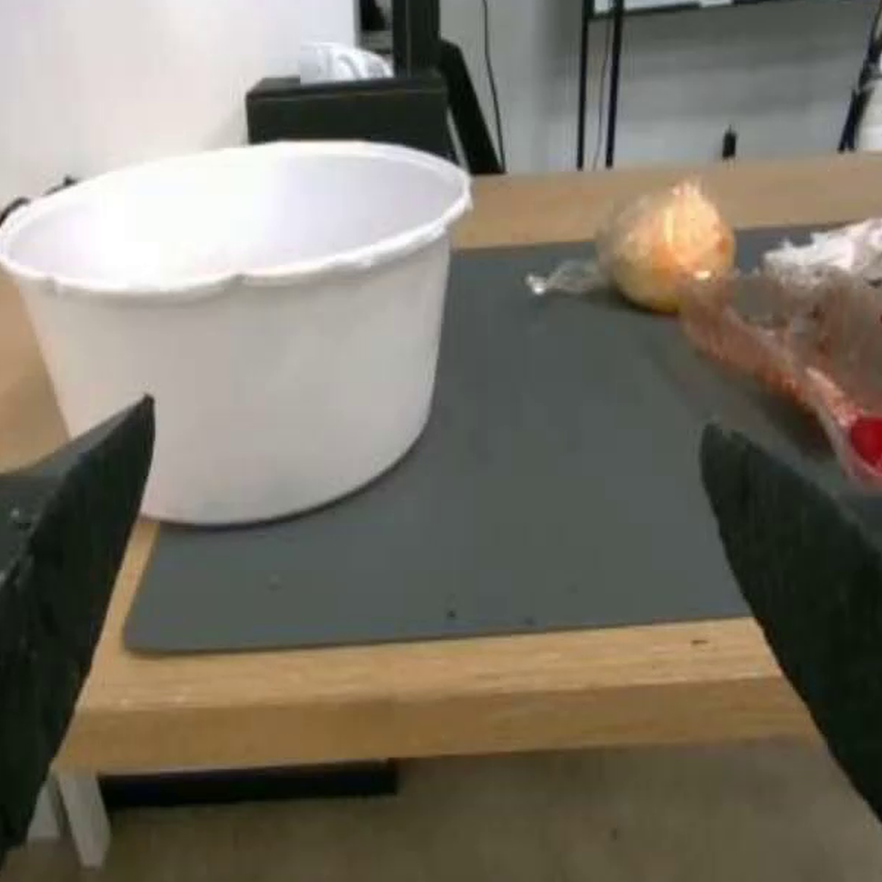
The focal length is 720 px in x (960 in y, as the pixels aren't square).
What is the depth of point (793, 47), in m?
2.98
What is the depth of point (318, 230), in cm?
45.4
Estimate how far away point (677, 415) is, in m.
0.38
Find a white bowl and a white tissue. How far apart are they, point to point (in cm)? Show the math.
White bowl: at (255, 289), depth ≈ 27.0 cm
White tissue: at (871, 252), depth ≈ 47.2 cm
Offset in the image plane ≈ 38.0 cm
Depth offset = 47.2 − 27.0 = 20.2 cm
Total distance = √(offset in the image plane² + depth offset²) = √(38.0² + 20.2²) = 43.0 cm
